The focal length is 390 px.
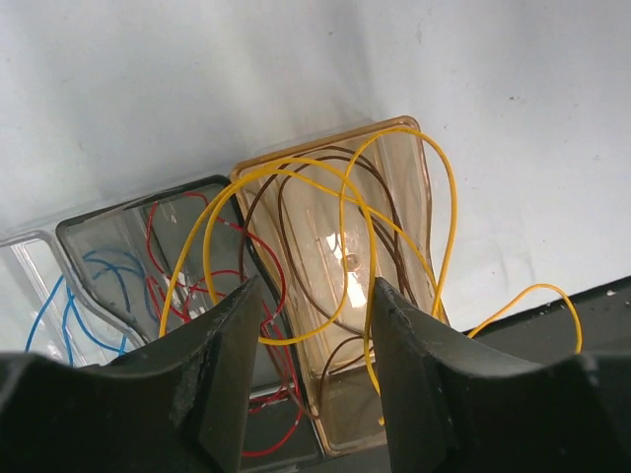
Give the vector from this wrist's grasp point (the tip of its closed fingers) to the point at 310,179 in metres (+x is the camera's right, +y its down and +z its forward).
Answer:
(-0.003, -0.052, 0.074)

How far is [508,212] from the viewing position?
0.23m

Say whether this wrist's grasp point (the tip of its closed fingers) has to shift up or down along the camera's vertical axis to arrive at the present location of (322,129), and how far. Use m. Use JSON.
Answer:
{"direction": "up", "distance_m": 0.080}

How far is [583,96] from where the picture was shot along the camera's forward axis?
0.710 ft

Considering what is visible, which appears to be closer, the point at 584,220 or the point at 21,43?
the point at 21,43

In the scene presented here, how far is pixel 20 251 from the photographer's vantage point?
0.758ft

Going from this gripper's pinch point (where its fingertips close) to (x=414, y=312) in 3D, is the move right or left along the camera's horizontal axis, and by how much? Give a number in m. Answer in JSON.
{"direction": "right", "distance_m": 0.028}

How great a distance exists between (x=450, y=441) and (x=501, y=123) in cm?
20.3

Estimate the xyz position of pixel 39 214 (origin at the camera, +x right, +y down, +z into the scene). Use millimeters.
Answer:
(-165, -15, 226)

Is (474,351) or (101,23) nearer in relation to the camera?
(474,351)

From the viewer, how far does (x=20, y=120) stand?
8.29 inches

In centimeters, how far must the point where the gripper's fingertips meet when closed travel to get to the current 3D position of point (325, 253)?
8.9

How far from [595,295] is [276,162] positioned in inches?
9.15

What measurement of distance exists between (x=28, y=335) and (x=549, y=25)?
36.3 centimetres

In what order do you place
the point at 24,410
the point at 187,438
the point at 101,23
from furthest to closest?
the point at 101,23
the point at 187,438
the point at 24,410

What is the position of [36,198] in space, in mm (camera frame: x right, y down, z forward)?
(-165, -24, 223)

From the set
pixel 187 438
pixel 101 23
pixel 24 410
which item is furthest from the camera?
pixel 101 23

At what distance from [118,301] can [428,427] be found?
0.729ft

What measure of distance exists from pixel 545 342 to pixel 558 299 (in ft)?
0.10

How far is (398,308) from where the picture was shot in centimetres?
10.8

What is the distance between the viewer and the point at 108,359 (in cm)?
25.4

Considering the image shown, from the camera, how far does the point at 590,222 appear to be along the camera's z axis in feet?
0.78

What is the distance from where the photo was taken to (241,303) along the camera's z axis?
0.372 feet

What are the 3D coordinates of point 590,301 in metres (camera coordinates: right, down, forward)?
(0.181, 0.041, 0.254)

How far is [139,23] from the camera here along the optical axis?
0.652 ft

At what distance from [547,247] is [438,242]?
71mm

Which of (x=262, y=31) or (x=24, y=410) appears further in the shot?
(x=262, y=31)
